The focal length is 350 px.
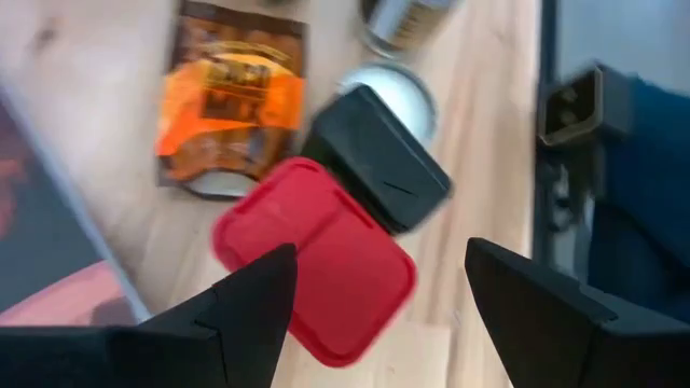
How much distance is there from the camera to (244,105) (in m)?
0.193

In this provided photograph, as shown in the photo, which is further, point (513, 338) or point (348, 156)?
point (348, 156)

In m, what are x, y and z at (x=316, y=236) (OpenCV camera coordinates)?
(-0.011, 0.013, 0.117)

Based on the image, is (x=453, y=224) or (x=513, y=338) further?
(x=453, y=224)

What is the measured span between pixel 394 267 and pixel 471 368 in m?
0.127

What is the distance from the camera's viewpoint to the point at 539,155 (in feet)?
0.817

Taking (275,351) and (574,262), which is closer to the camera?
(275,351)

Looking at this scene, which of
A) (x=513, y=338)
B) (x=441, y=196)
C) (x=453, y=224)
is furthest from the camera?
(x=453, y=224)

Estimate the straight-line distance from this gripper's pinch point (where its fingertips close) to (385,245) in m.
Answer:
0.015

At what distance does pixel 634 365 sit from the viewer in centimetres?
5.1

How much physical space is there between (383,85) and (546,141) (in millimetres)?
127

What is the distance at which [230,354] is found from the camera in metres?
0.067

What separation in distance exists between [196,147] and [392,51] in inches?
5.49

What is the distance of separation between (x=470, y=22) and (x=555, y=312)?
10.33 inches

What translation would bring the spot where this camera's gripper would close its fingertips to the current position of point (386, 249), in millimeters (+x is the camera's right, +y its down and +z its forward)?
(4, -1, 14)

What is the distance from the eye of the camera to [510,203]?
24.0cm

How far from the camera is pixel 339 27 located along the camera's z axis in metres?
0.237

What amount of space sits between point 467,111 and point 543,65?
0.297 ft

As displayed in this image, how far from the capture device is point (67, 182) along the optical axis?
0.568ft

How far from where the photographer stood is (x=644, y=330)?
55 mm

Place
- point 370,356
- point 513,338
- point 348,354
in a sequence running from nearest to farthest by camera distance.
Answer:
1. point 513,338
2. point 348,354
3. point 370,356

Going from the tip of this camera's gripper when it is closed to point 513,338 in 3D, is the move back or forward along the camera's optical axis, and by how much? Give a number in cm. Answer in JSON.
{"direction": "back", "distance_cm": 2.9}

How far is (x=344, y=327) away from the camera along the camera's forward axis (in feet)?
0.371

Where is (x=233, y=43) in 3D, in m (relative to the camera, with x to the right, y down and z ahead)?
(-0.070, -0.094, 0.212)

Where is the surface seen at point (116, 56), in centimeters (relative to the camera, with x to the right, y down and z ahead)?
(-13.0, -7.9, 19.4)

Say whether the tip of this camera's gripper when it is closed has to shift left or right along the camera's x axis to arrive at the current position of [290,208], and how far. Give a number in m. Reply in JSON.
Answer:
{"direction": "left", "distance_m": 0.029}

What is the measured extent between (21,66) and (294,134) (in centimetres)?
14.5
